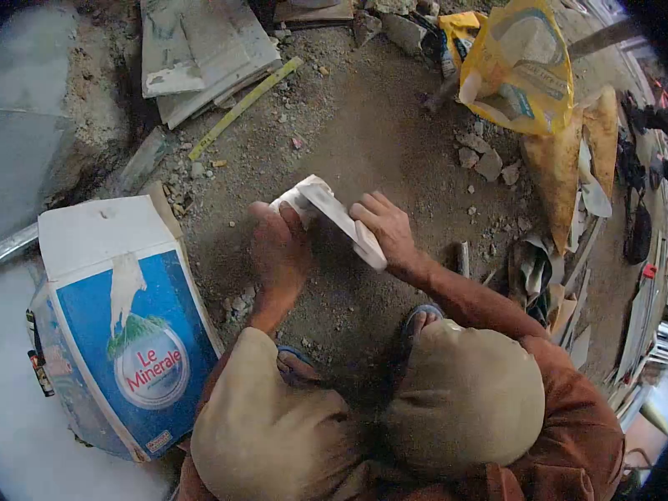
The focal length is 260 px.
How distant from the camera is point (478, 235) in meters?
0.468

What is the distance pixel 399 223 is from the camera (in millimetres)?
365

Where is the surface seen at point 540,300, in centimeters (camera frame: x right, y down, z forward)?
(47.3, 10.8, 43.5)

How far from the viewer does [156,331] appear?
317 millimetres

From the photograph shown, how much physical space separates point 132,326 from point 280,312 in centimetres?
23.4

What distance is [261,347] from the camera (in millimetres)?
245

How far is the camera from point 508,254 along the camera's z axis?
1.521 feet

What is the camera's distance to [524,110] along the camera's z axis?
30.9 cm

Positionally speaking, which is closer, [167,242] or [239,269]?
[167,242]

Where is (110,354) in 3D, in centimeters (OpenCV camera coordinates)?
(-31.1, 14.5, 23.4)

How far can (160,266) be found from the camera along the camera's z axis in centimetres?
36.8

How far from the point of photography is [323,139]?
1.443 ft

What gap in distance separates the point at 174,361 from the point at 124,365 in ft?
0.302

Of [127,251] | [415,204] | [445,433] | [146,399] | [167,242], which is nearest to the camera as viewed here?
[445,433]

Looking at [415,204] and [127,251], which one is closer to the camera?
[127,251]

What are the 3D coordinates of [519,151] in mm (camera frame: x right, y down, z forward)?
(406, -217, 423)

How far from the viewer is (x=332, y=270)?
48.8 cm

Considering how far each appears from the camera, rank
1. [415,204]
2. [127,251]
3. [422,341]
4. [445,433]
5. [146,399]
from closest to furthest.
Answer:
[445,433], [422,341], [146,399], [127,251], [415,204]

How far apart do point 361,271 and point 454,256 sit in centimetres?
18.9

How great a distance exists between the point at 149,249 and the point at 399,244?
15.93 inches

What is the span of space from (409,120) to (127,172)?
0.587 meters

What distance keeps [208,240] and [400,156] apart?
1.334 ft
